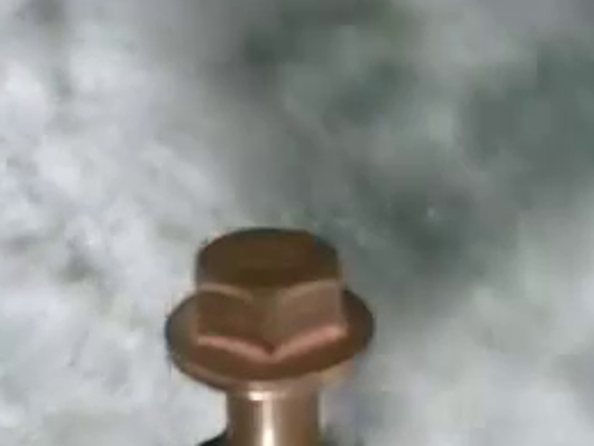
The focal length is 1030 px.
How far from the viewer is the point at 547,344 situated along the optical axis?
0.123 meters

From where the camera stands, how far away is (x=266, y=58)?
114 mm

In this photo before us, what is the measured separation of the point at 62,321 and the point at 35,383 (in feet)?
0.042

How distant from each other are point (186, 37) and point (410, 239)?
0.112 ft

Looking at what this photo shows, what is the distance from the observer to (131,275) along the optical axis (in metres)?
0.132

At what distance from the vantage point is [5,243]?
0.439 feet

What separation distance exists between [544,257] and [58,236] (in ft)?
0.198

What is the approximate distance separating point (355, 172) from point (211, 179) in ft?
0.057

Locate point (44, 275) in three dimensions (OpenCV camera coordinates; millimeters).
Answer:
(-33, 7, 135)

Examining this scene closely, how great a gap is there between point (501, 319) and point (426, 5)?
38 millimetres

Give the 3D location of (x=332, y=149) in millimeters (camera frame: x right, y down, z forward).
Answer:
(4, -8, 117)

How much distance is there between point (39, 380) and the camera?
144mm

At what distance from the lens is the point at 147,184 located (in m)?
0.125

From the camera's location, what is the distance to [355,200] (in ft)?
0.393

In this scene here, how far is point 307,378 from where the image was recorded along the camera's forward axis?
10.6 centimetres

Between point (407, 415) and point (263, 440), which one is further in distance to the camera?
point (407, 415)

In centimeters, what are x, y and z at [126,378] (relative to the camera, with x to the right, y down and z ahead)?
(-2.4, 2.1, 14.0)

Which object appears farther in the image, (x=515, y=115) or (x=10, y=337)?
(x=10, y=337)

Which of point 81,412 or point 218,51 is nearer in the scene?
point 218,51

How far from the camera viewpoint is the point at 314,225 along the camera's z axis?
0.122 metres
